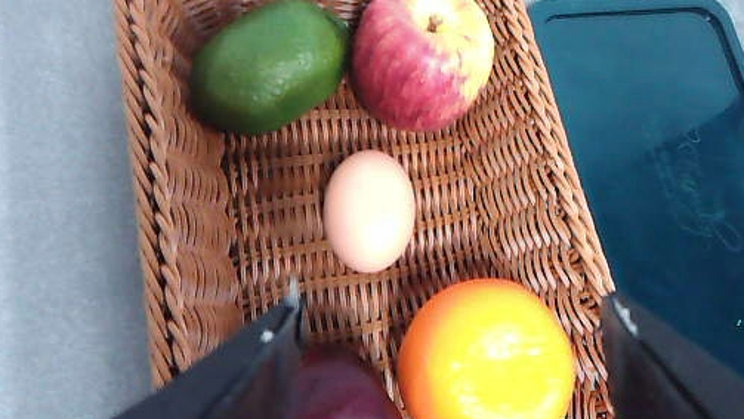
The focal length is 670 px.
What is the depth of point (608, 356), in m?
0.120
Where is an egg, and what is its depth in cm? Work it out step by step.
Location: (370, 191)
Edges: (369, 150), (369, 271)
Apparent size = 271 − 150 = 121 px
Actual size ≈ 5.9 cm
Distance = focal length × actual size / apparent size = 670 × 5.9 / 121 = 32.7 cm
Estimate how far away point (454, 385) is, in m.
0.276
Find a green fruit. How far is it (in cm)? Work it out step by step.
Location: (274, 64)
Edges: (197, 113), (341, 20)
Apparent size = √((341 − 197)² + (113 − 20)²) = 171 px
Actual size ≈ 8.2 cm
Distance = focal length × actual size / apparent size = 670 × 8.2 / 171 = 32.1 cm
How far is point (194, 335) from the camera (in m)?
0.265
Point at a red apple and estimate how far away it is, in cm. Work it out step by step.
Location: (422, 49)
Edges: (359, 25), (482, 86)
Apparent size = √((482 − 359)² + (86 − 25)²) = 137 px
Actual size ≈ 6.7 cm
Distance = focal length × actual size / apparent size = 670 × 6.7 / 137 = 32.8 cm
